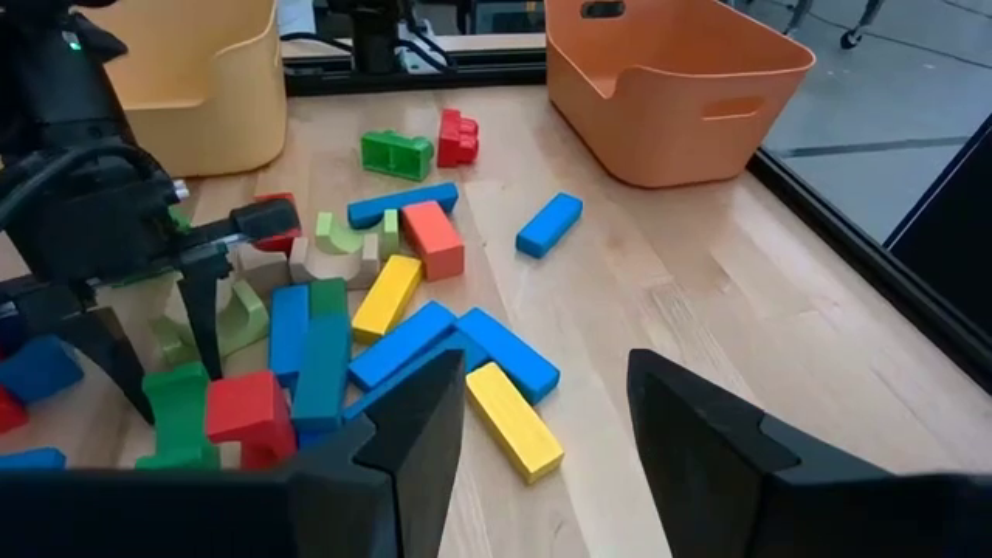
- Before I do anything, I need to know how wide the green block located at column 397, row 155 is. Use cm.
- Approx. 3.6 centimeters.
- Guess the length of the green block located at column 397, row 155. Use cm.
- Approx. 6.7 centimeters.
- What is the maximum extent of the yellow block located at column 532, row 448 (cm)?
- Approx. 7.2 centimeters.
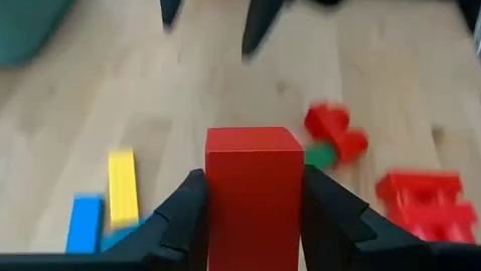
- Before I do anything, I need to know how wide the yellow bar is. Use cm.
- Approx. 2.4 centimeters.
